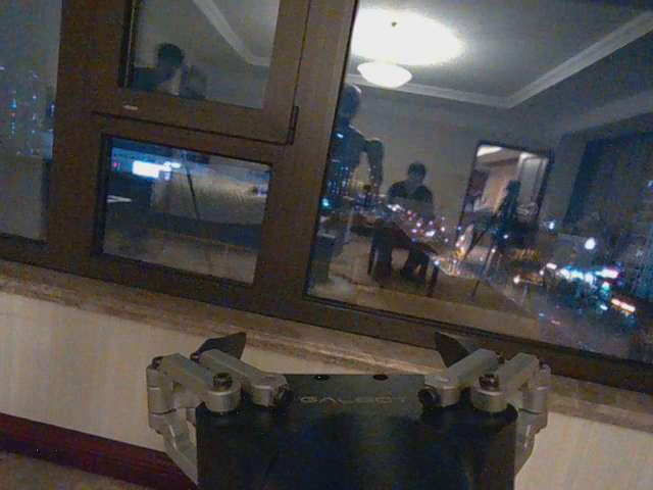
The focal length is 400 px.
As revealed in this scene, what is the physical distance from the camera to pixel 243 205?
3.310 feet

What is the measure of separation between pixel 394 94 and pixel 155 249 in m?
0.719

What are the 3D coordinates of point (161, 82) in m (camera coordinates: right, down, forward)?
(-0.395, -0.409, 0.977)

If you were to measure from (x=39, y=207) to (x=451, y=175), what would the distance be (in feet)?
3.496

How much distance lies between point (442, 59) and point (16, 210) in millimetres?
1155

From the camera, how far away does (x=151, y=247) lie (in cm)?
105.4

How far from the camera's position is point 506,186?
0.916 metres

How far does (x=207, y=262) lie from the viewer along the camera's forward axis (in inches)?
41.10

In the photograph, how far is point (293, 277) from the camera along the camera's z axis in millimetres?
992

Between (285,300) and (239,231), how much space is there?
0.213 meters

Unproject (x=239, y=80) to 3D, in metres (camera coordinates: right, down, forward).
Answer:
(-0.197, -0.400, 0.946)

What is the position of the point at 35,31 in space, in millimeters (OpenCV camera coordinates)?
(-709, -537, 978)

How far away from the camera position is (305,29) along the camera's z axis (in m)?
0.900

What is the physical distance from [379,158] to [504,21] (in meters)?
0.397

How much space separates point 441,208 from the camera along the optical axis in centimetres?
94.3

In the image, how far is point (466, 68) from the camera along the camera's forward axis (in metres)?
0.890

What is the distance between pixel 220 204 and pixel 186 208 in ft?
0.310

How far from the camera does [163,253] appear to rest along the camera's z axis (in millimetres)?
1053
